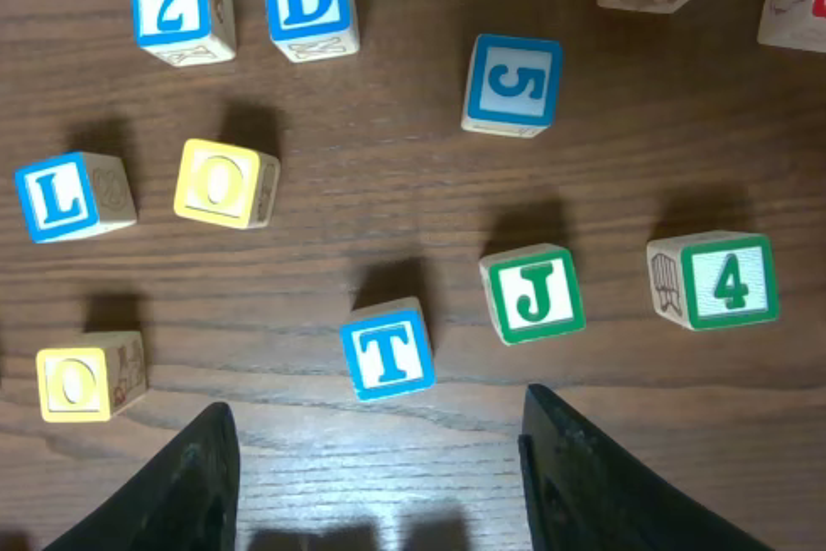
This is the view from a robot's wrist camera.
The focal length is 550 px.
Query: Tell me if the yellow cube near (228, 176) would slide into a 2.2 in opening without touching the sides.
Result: yep
